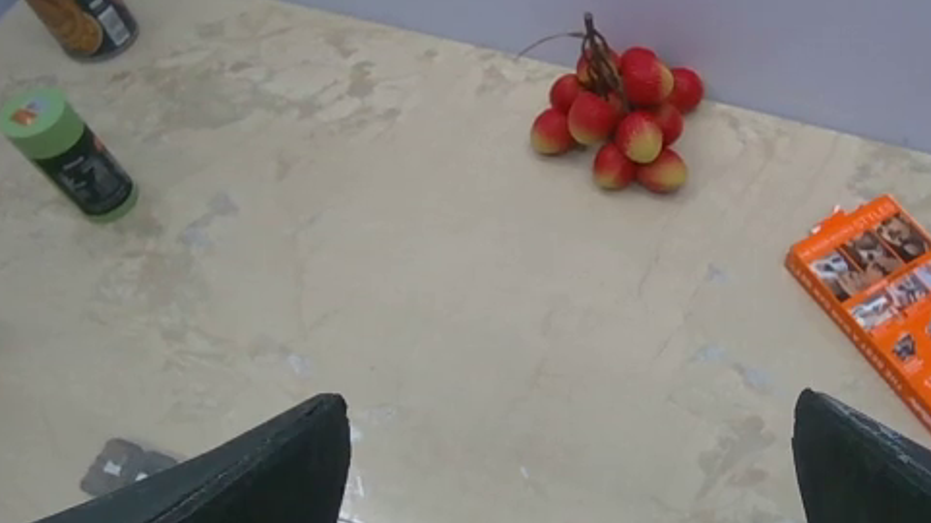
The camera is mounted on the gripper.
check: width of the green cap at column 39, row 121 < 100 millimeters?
yes

